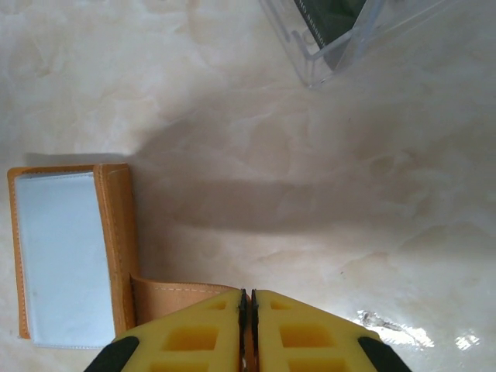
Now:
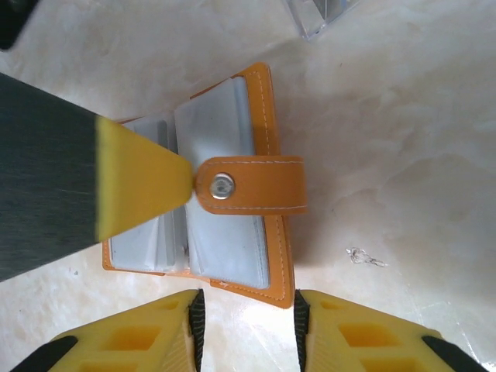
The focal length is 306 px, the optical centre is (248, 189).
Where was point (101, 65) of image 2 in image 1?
[40, 87]
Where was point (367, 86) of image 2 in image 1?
[379, 145]
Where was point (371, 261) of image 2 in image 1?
[384, 325]
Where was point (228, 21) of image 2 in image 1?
[212, 54]
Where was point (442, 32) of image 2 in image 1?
[456, 97]
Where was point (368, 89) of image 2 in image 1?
[380, 149]
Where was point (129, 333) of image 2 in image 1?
on the gripper
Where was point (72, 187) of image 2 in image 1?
moved
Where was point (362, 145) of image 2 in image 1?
[373, 207]
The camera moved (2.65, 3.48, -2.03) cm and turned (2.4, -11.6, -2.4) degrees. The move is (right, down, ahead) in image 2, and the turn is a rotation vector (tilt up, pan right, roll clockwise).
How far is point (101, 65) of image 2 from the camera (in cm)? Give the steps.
In image 1: (40, 87)
Lens distortion: small
Corrected for the turn = (40, 87) rotated by (-2.4, 11.6, 2.4) degrees = (126, 104)
Shift in y = 104 - 65 = 39 px
Pixels from centre = 104 - 189 = -85 px
Depth = (focal length * move down - pixels from centre * move ahead) / shift = (306 * 3.48 - (-85) * (-2.03)) / 39 = (1064.88 - 172.55) / 39 = 892.33 / 39 = 22.9 cm
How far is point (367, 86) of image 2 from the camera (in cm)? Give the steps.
In image 1: (379, 145)
Lens distortion: small
Corrected for the turn = (379, 145) rotated by (-2.4, 11.6, 2.4) degrees = (461, 161)
Shift in x = 461 - 367 = 94 px
Pixels from centre = 461 - 248 = 213 px
Depth = (focal length * move right - pixels from centre * move ahead) / shift = (306 * 2.65 - 213 * (-2.03)) / 94 = (810.9 - (-432.39)) / 94 = 1243.29 / 94 = 13.2 cm
